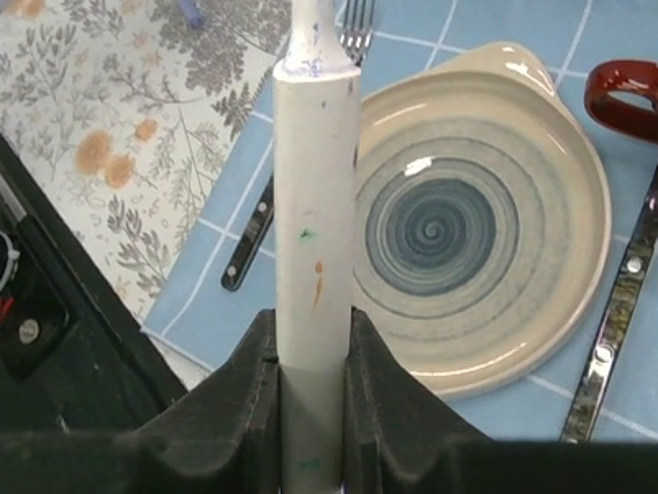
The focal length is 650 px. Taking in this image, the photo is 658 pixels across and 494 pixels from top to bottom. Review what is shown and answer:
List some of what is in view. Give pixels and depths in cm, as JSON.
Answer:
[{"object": "white pen", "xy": [315, 168], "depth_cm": 9.4}]

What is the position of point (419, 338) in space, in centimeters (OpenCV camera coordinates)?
(4.8, 4.9, 34.5)

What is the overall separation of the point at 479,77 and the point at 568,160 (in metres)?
0.069

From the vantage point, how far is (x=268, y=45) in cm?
47.6

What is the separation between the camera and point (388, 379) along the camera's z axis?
3.93 inches

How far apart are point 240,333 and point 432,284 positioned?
128 mm

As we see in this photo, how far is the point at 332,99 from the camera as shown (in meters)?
0.089

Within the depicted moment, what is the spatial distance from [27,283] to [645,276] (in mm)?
440

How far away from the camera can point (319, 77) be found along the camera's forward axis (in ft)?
0.288

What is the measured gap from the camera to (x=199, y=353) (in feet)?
1.351

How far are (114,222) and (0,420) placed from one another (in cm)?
17.2

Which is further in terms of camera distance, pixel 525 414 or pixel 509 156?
pixel 509 156

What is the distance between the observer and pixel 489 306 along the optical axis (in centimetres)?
33.4

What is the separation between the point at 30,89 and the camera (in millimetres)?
594

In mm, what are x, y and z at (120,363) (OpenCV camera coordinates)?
(-146, 81, 449)

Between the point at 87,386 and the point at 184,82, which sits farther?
the point at 184,82

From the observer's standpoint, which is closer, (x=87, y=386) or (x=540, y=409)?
(x=540, y=409)

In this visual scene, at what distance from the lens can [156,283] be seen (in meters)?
0.453
